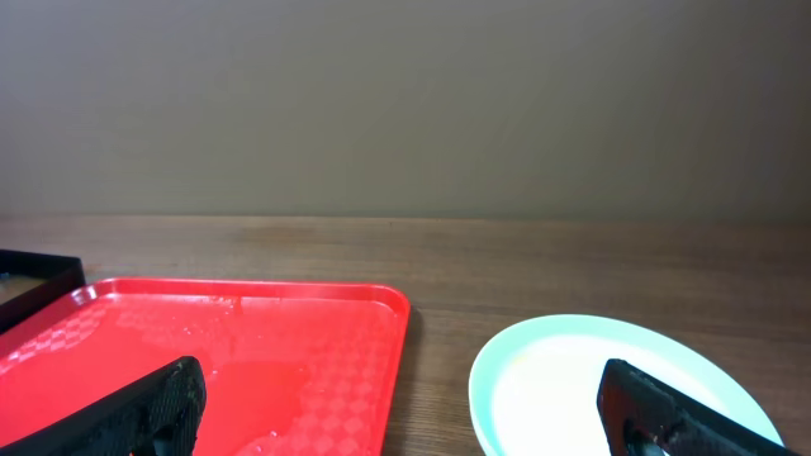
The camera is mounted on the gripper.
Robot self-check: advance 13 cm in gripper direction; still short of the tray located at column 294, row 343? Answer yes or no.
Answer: Yes.
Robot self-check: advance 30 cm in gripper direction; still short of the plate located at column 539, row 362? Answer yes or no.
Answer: No.
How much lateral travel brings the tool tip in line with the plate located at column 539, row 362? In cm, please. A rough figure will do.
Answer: Should be 11 cm to the right.
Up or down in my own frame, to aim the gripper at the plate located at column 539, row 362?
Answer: It's down.
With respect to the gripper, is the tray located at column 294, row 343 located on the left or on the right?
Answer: Left.
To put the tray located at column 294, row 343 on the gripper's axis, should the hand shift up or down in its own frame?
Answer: Go down.
